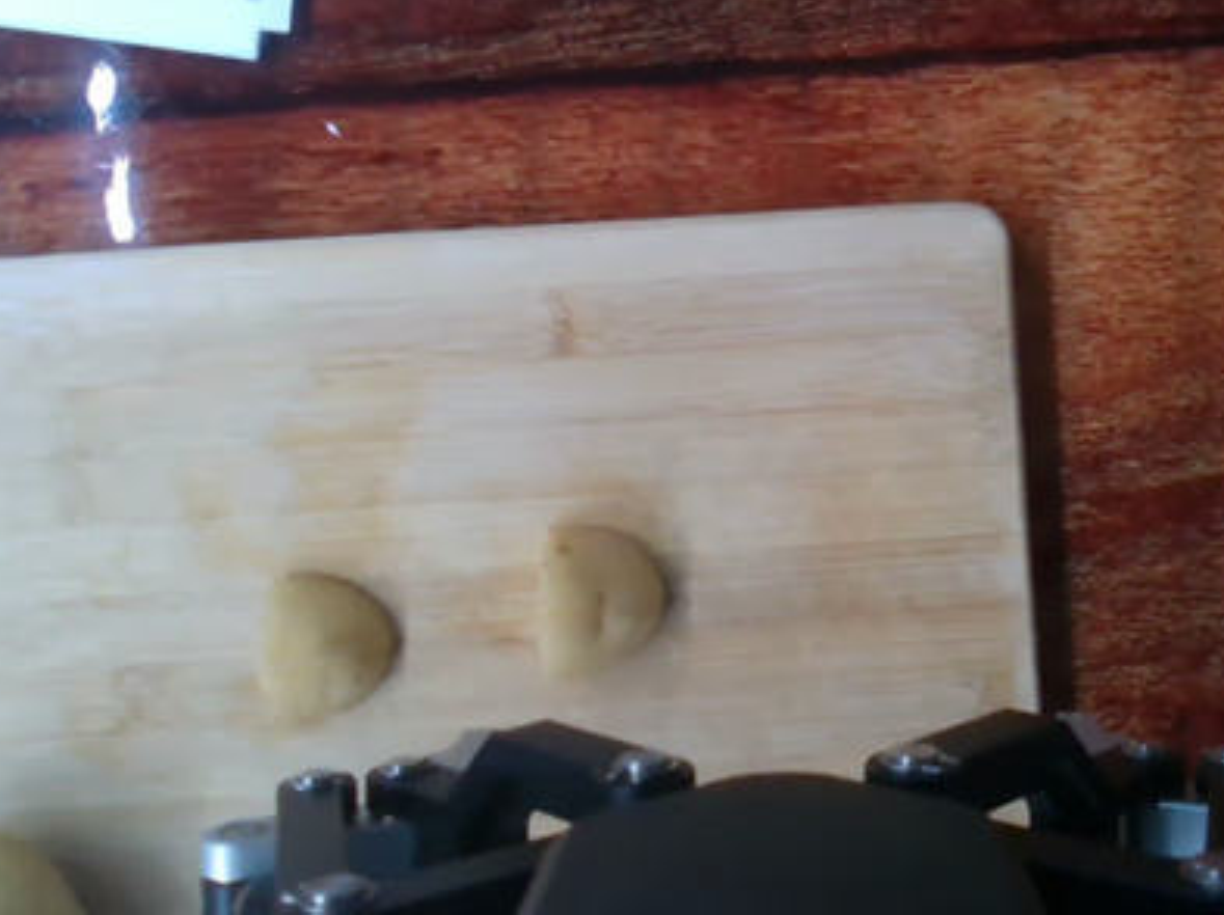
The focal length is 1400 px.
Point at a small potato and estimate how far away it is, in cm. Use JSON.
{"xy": [599, 571], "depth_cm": 38.7}
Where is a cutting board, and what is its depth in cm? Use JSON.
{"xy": [169, 421], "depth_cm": 40.4}
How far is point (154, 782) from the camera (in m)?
0.40
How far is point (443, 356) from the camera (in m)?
0.41
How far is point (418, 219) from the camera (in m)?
0.42
